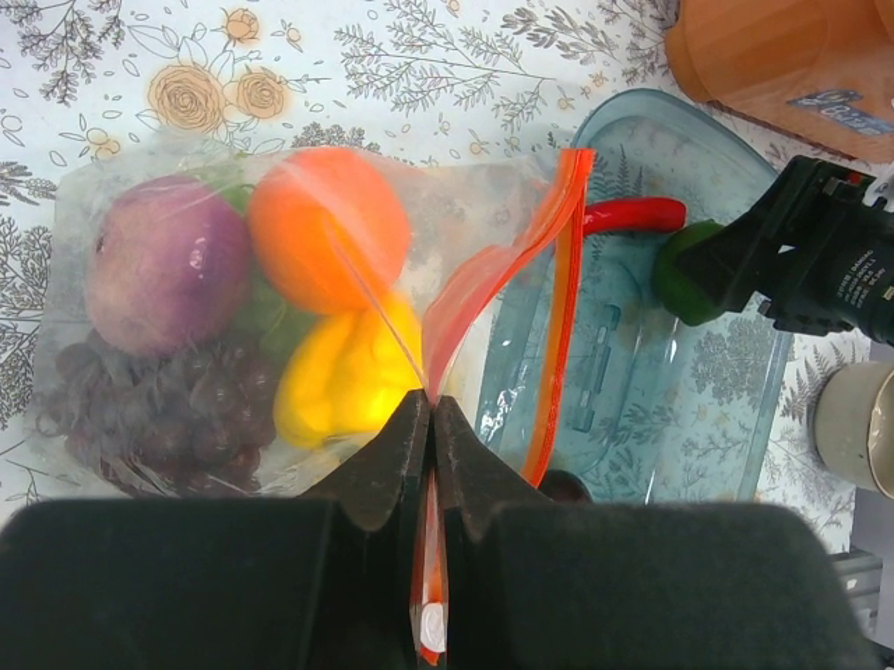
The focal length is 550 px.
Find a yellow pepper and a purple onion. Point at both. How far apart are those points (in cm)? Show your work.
Yellow pepper: pixel (349, 373), depth: about 26.4 cm
Purple onion: pixel (172, 257), depth: about 24.2 cm
Offset in the image plane: about 9.2 cm
Depth offset = 26.4 - 24.2 = 2.2 cm
Straight-line distance = sqrt(offset in the image plane^2 + depth offset^2) = sqrt(9.2^2 + 2.2^2) = 9.5 cm
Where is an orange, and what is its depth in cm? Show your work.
Position in the image: (327, 219)
Edge pixels: (261, 264), (396, 197)
Size in the image = sqrt((396 - 261)^2 + (264 - 197)^2) = 151 px
Physical size: about 7.5 cm
Depth = focal length * physical size / size in the image = 550 * 7.5 / 151 = 27.3 cm
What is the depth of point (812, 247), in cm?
31.7
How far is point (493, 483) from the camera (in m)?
0.084
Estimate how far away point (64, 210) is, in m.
0.284
